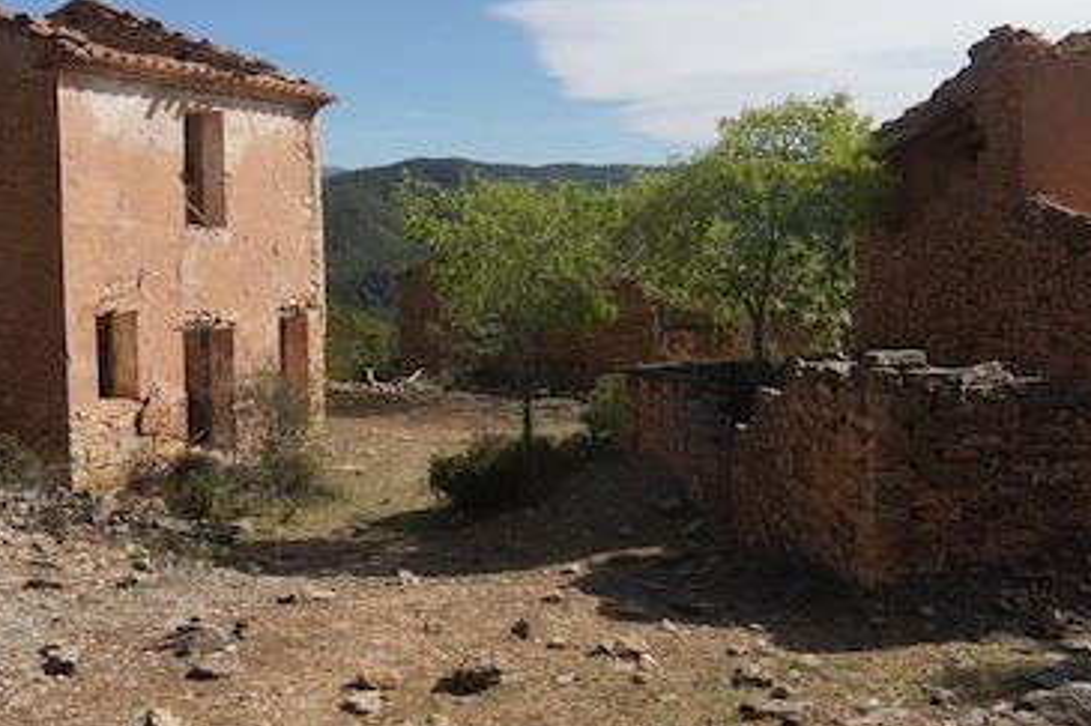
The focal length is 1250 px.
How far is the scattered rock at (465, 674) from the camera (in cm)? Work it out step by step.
Opposite edges: (437, 691), (501, 664)
Real size ≈ 38.1 cm
Size in the image = √((501 - 437)² + (691 - 664)²) = 69 px
Depth = focal length · real size / size in the image = 1250 · 38.1 / 69 = 690.2 cm
